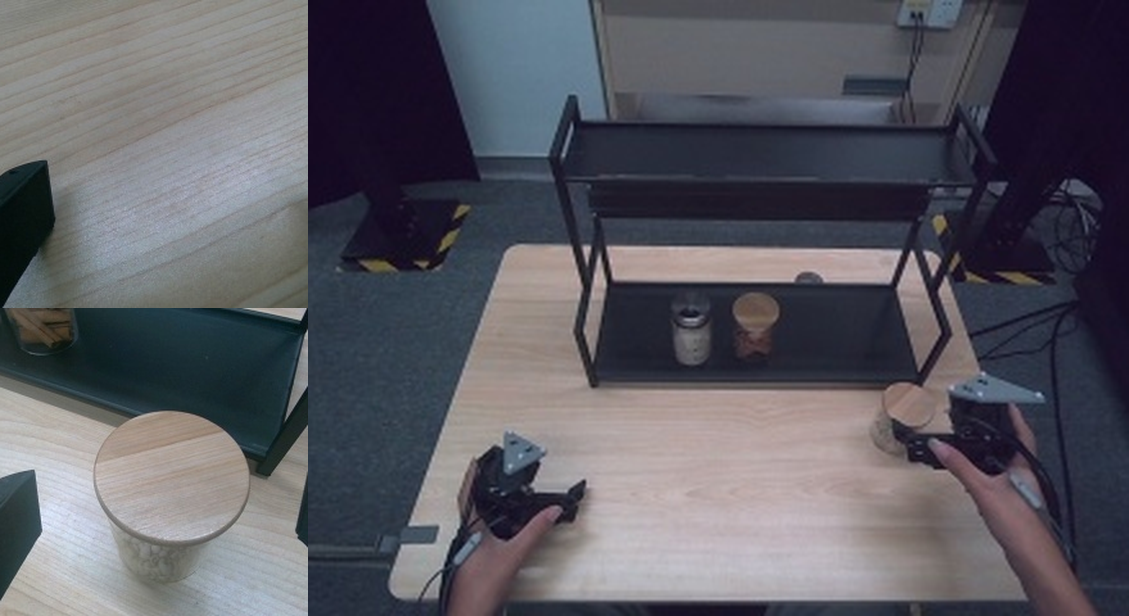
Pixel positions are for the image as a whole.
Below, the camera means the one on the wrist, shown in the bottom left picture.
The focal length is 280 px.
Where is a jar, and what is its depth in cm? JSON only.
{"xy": [171, 494], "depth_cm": 11.0}
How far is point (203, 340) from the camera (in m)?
0.292
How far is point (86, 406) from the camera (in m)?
0.256
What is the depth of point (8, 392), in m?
0.266
